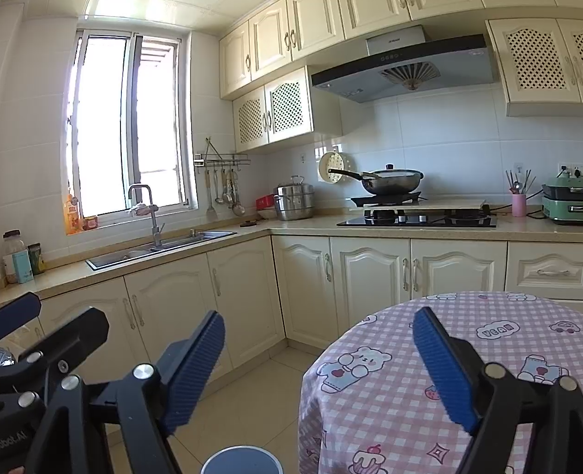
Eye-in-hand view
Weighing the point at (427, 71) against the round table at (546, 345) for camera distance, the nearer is the round table at (546, 345).
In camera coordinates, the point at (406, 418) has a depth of 0.9 feet.
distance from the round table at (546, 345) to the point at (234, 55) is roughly 7.6 feet
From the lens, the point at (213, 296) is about 4.4 feet away.
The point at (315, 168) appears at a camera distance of 6.6 feet.
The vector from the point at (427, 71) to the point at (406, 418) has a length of 4.8 feet.
